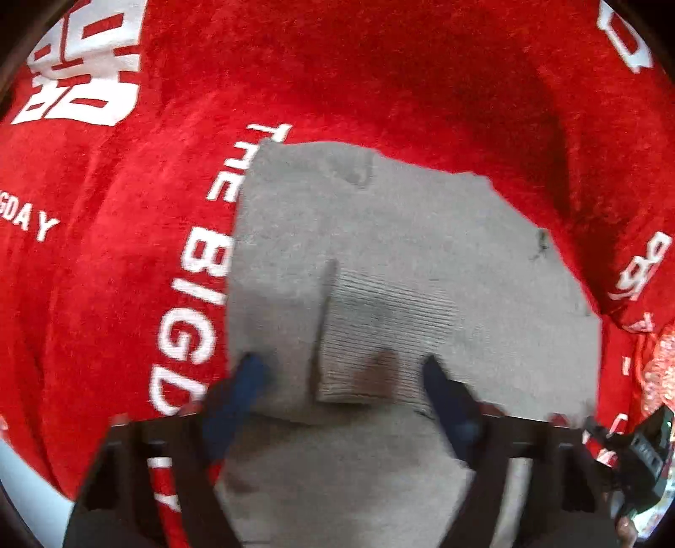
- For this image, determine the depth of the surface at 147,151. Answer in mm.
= 152
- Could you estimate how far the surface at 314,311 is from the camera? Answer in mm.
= 139
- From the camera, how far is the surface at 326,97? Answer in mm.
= 175
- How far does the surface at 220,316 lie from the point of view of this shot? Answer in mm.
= 133
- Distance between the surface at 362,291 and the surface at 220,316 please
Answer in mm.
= 81
